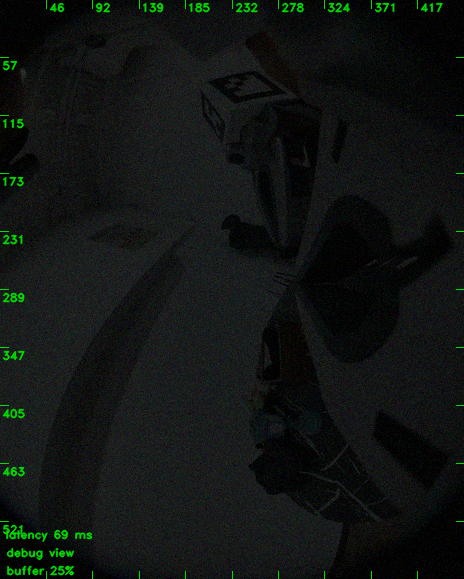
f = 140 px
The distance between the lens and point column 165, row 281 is 0.932 meters.
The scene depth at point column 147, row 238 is 1.085 meters.
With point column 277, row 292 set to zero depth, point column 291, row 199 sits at -1.062 meters.
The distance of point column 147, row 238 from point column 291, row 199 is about 1.325 meters.
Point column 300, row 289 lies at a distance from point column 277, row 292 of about 1.124 meters.
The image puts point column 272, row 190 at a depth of 0.112 meters.
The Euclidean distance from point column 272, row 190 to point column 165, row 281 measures 0.965 meters.
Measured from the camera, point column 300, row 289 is 0.096 meters away.
